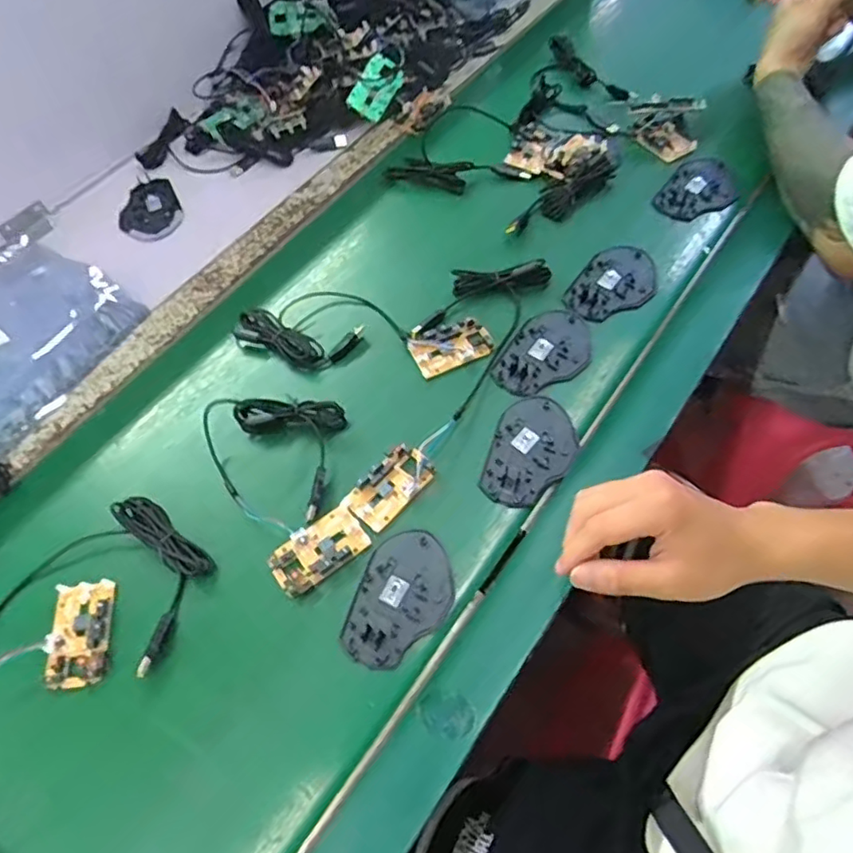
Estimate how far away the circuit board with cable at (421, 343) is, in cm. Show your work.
Opposite edges: (236, 325), (494, 343)
True size: about 25.7 cm
Size in pixels = sqrt((494 - 236)^2 + (343 - 325)^2) = 259 px
Focal length: about 610 px
Distance = focal length * true size / size in pixels = 610 * 25.7 / 259 = 60.5 cm
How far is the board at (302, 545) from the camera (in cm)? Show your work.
Opposite edges: (218, 397), (314, 588)
True size: about 18.0 cm
Size in pixels = sqrt((314 - 218)^2 + (588 - 397)^2) = 214 px
Distance = focal length * true size / size in pixels = 610 * 18.0 / 214 = 51.3 cm
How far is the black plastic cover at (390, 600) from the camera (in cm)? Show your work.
Opposite edges: (431, 533), (374, 670)
True size: about 11.5 cm
Size in pixels = sqrt((431 - 374)^2 + (670 - 533)^2) = 148 px
Distance = focal length * true size / size in pixels = 610 * 11.5 / 148 = 47.4 cm
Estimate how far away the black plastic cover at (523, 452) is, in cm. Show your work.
Opposite edges: (552, 399), (500, 505)
True size: about 10.1 cm
Size in pixels = sqrt((552 - 500)^2 + (505 - 399)^2) = 118 px
Distance = focal length * true size / size in pixels = 610 * 10.1 / 118 = 52.2 cm
